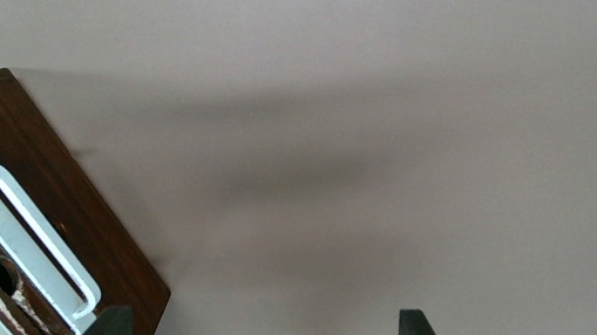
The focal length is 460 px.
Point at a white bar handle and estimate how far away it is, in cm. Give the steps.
Position in the image: (28, 234)
Endpoints: (5, 251), (45, 218)
Apparent span = √((45 − 5)² + (251 − 218)²) = 52 px
Actual span ≈ 4.4 cm
Depth = focal length × actual span / apparent span = 460 × 4.4 / 52 = 38.9 cm
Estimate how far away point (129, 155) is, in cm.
56.3
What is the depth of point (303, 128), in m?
0.55
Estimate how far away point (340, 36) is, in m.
0.51
